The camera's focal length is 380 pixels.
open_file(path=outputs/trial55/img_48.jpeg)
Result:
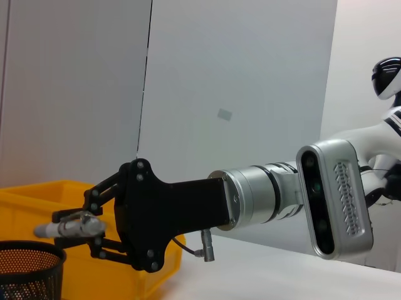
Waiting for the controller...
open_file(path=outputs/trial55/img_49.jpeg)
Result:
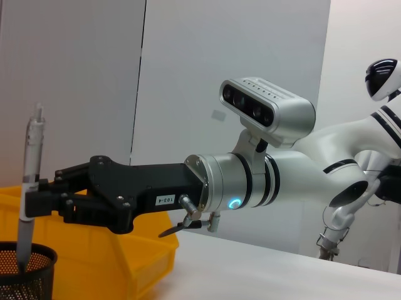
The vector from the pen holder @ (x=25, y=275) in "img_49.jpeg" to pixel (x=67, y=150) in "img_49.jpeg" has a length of 0.39 metres.
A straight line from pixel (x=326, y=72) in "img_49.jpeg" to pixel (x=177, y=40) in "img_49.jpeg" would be 1.71 metres long.
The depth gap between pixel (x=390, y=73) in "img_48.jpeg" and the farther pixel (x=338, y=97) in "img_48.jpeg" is 0.50 metres.
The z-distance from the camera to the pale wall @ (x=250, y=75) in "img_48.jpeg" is 0.81 metres.
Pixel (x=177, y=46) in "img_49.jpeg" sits 0.84 metres from the camera.
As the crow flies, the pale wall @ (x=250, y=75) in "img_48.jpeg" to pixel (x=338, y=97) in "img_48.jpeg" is 1.67 metres.
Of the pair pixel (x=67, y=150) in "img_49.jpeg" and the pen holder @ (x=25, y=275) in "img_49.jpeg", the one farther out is pixel (x=67, y=150) in "img_49.jpeg".
